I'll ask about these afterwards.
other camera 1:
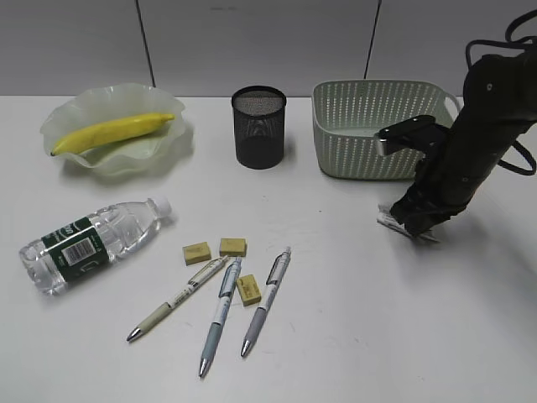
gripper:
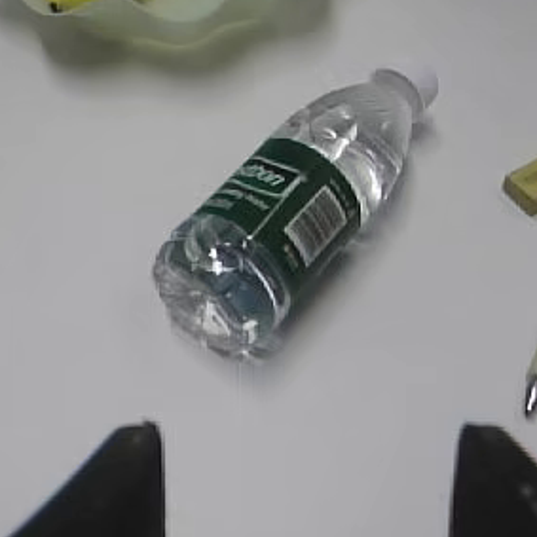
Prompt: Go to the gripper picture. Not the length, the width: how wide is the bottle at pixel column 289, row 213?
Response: 6.1 cm

